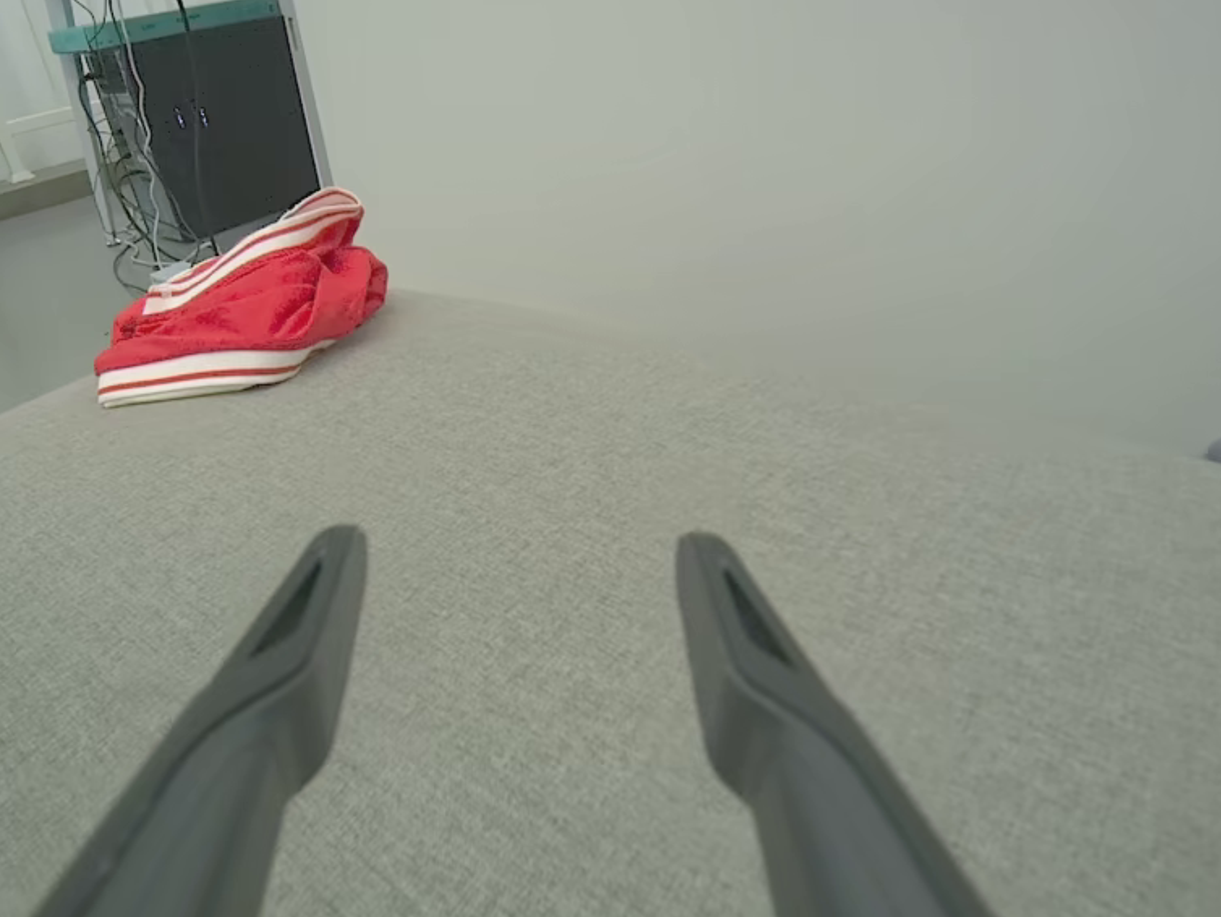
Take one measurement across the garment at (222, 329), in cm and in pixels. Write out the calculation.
Physical size ≈ 17.6 cm
Opposite edges: (99, 400), (365, 249)
Size in the image = sqrt((365 - 99)^2 + (400 - 249)^2) = 306 px
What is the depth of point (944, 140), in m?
0.542
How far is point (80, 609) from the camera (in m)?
0.278
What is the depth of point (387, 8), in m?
0.825
